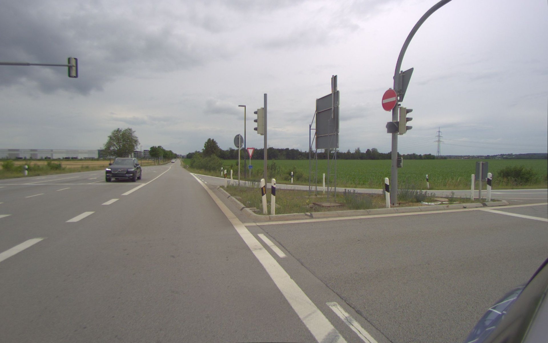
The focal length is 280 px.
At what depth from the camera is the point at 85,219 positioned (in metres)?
7.01

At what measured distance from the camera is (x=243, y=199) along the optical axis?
36.3ft

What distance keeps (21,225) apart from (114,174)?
14642 mm

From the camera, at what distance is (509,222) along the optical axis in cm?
734

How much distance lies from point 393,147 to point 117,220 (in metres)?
8.94

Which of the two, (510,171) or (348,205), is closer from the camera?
(348,205)

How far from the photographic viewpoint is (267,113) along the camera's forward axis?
10.3 metres

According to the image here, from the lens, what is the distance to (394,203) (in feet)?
33.0

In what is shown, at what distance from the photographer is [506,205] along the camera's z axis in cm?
1008

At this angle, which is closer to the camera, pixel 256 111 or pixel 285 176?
pixel 256 111

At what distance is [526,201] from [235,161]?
96.5 ft

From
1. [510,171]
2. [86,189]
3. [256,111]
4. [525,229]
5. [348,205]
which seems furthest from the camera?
[510,171]

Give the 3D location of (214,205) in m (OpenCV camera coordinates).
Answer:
(-1.89, 1.21, 9.61)

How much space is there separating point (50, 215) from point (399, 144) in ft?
35.7

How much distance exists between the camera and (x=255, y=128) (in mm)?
10636

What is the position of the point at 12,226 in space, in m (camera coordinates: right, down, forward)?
(-5.53, 1.21, 6.09)

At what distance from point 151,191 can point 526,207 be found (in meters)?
15.4

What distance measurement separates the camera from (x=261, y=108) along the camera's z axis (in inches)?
410

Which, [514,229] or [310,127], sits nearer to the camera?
[514,229]

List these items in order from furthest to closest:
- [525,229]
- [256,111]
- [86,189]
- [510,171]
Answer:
[510,171]
[86,189]
[256,111]
[525,229]

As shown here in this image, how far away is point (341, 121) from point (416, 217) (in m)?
5.33

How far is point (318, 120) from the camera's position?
535 inches

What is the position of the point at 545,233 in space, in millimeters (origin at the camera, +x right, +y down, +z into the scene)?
(6172, 1394, 6347)
